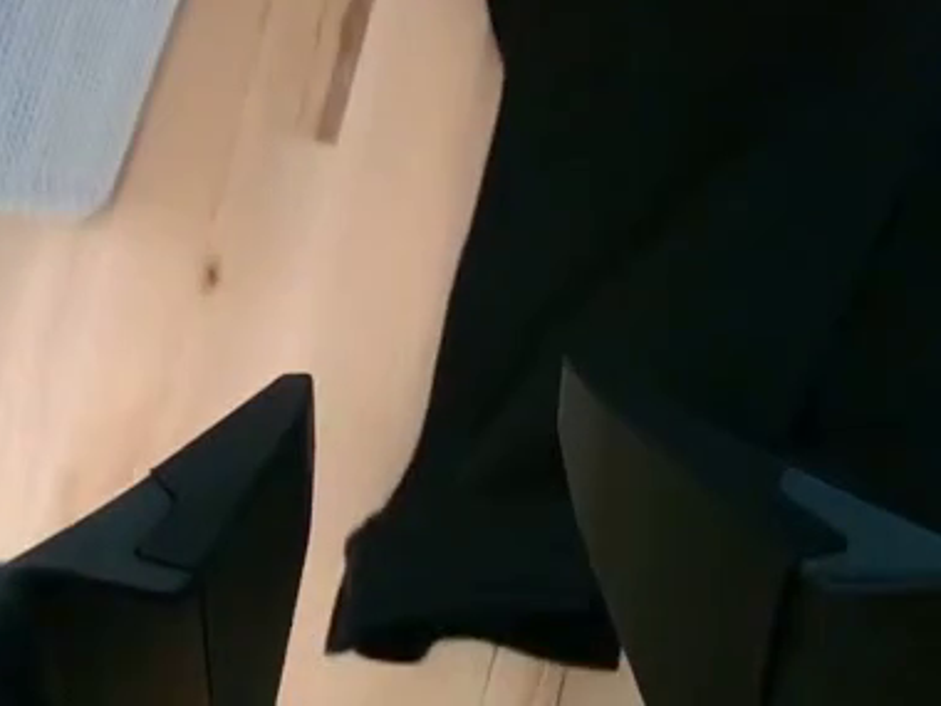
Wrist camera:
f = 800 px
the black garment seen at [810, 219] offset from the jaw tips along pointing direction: 13.3 cm.
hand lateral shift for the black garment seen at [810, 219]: Right 12.5 cm.
